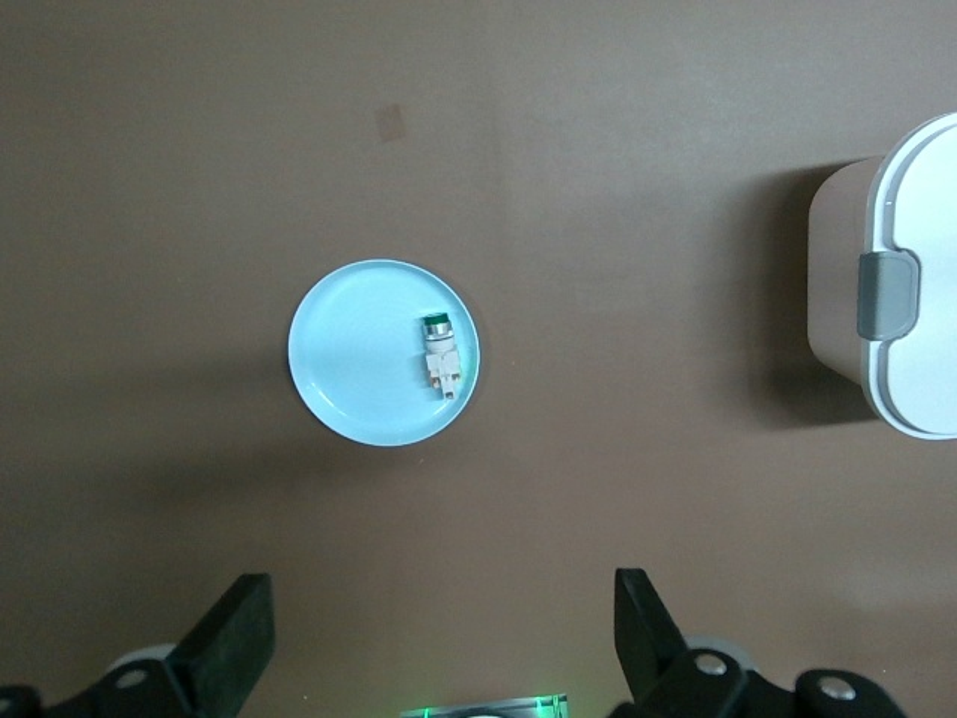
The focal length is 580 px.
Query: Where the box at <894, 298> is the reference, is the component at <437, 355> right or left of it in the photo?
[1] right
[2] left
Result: 2
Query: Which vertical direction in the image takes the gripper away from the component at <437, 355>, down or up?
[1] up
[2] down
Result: 2
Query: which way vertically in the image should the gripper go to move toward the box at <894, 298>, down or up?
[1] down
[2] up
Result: 2
